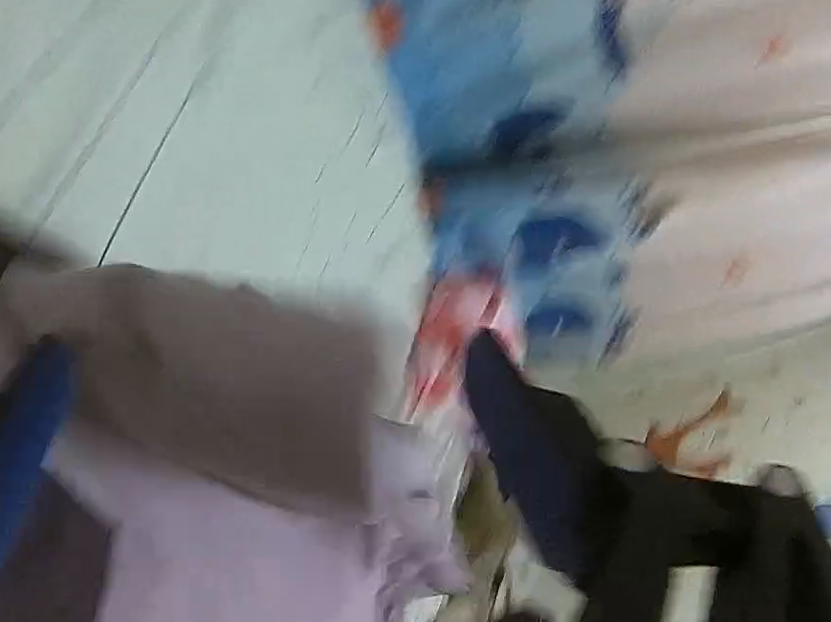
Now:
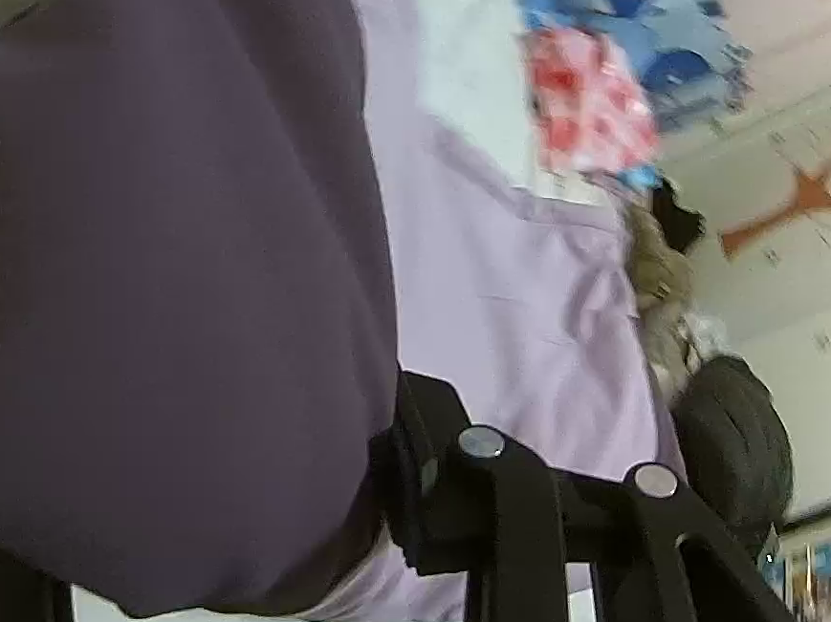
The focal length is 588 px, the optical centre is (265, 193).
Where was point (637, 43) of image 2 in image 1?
[535, 290]
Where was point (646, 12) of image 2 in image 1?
[555, 267]
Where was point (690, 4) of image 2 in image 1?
[599, 270]
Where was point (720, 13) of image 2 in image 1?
[623, 283]
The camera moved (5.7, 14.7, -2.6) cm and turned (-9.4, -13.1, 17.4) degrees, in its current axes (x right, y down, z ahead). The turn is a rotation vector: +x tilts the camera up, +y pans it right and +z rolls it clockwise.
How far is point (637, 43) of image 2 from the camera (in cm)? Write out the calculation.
Same point in image 1: (535, 290)
Lens distortion: too large to triangulate
Estimated depth: about 117.1 cm
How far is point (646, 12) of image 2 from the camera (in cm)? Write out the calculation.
Same point in image 1: (555, 267)
Lens distortion: too large to triangulate
Estimated depth: about 106.5 cm
